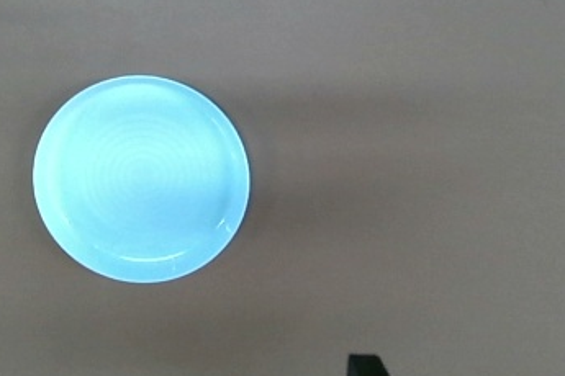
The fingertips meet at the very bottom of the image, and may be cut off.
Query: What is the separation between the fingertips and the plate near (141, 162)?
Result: Something like 39.7 centimeters.
